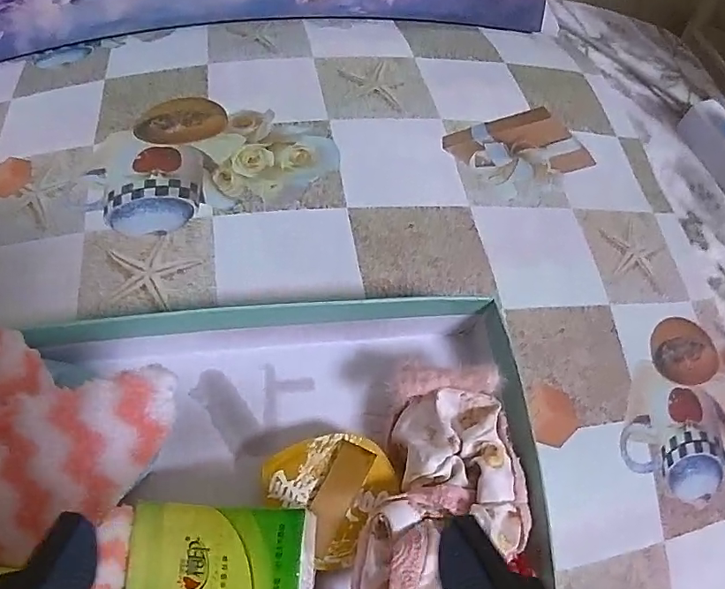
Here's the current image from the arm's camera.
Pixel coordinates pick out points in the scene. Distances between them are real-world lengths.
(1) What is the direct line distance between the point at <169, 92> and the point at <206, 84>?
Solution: The distance separating the point at <169, 92> and the point at <206, 84> is roughly 2.3 centimeters.
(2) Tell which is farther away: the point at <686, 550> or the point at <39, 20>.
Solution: Looking at the point at <686, 550> and the point at <39, 20>, the one further back is the point at <39, 20>.
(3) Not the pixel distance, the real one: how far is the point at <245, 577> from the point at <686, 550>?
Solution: Measured in 3D, the distance from the point at <245, 577> to the point at <686, 550> is 21.2 centimeters.
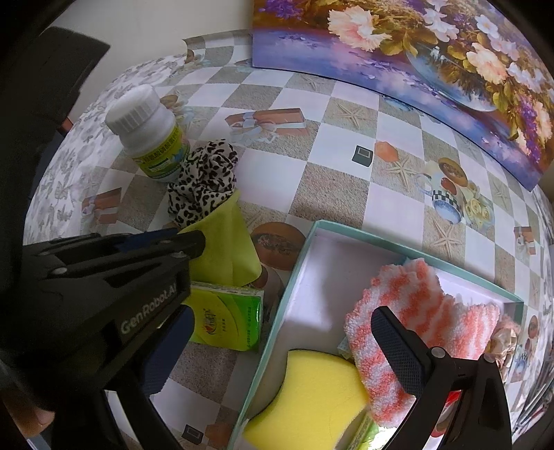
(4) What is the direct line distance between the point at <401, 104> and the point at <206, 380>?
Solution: The distance separating the point at <401, 104> and the point at <206, 380> is roughly 41.1 centimeters.
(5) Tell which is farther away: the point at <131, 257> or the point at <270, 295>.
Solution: Looking at the point at <131, 257> and the point at <270, 295>, the one further back is the point at <270, 295>.
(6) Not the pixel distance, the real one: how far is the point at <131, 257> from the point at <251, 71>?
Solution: Measured in 3D, the distance from the point at <131, 257> to the point at <251, 71> is 33.4 centimeters.
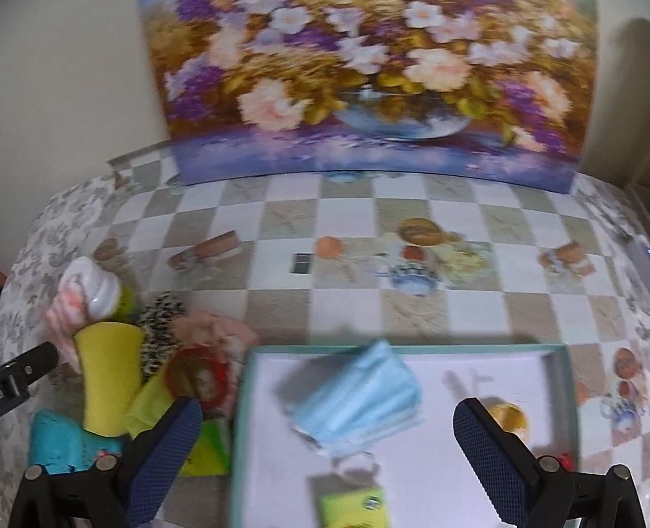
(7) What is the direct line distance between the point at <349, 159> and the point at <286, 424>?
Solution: The distance separating the point at <349, 159> and the point at <286, 424> is roughly 31.2 centimeters.
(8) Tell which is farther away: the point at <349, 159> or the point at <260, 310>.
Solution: Looking at the point at <349, 159> and the point at <260, 310>, the one further back is the point at <349, 159>.
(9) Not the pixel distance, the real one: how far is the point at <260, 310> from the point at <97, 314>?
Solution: Measured in 3D, the distance from the point at <260, 310> to the point at <97, 314> is 16.5 centimeters.
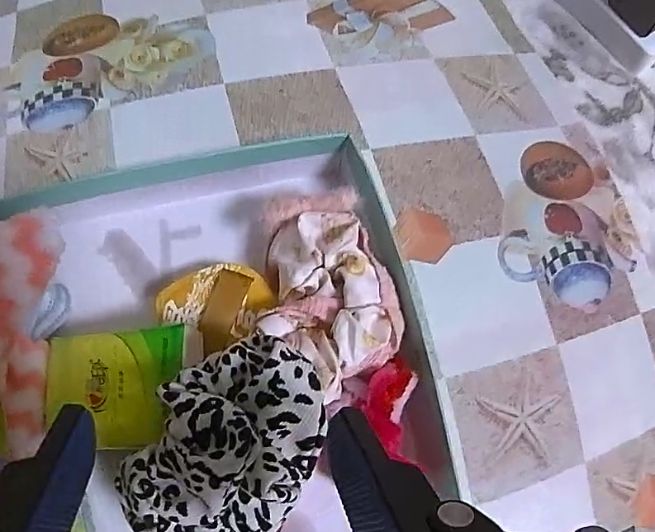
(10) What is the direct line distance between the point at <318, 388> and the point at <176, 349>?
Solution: The distance separating the point at <318, 388> and the point at <176, 349> is roughly 5.6 centimeters.
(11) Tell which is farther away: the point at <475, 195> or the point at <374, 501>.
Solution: Looking at the point at <475, 195> and the point at <374, 501>, the one further back is the point at <475, 195>.
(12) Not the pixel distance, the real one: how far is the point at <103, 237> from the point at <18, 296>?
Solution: Measured in 3D, the distance from the point at <103, 237> to the point at <18, 296> is 8.8 centimeters.
